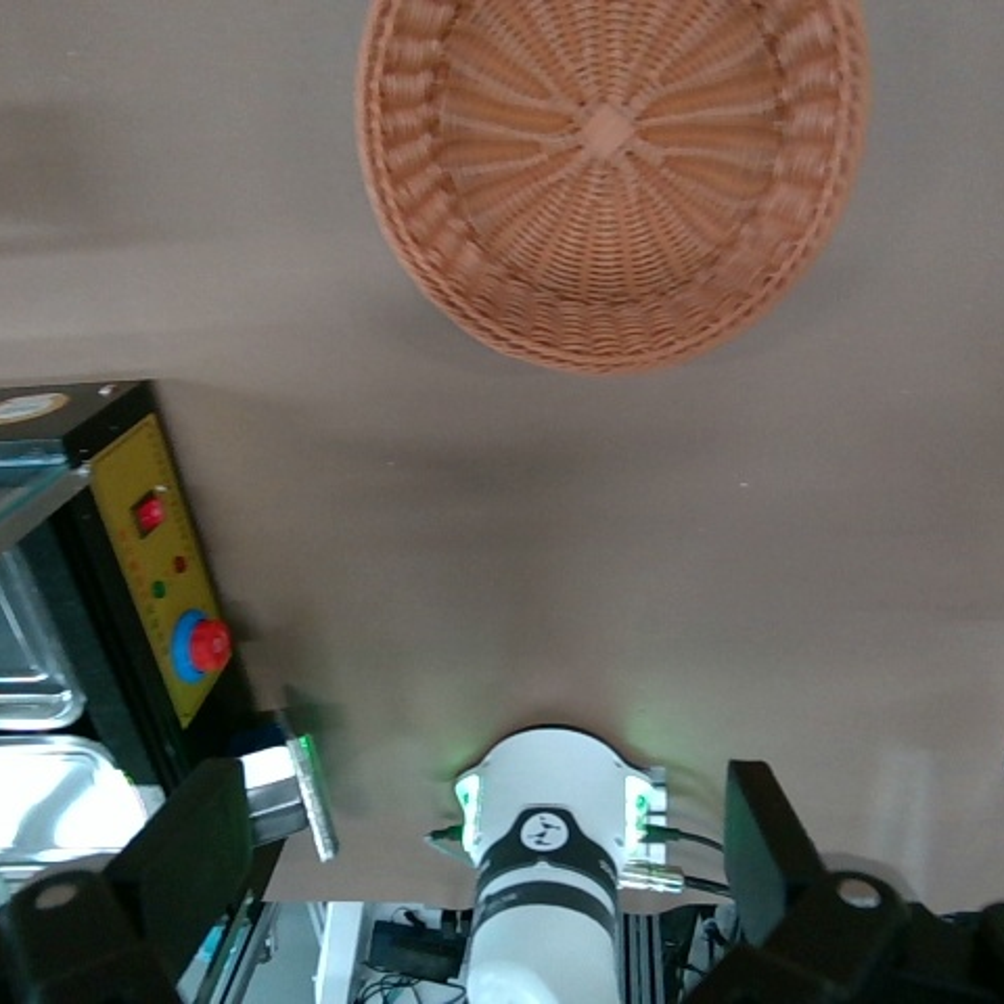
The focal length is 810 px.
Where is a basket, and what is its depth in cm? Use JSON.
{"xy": [611, 170], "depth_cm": 51.7}
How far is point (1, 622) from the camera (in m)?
0.594
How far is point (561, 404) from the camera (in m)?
0.606
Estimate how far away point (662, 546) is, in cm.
66.0
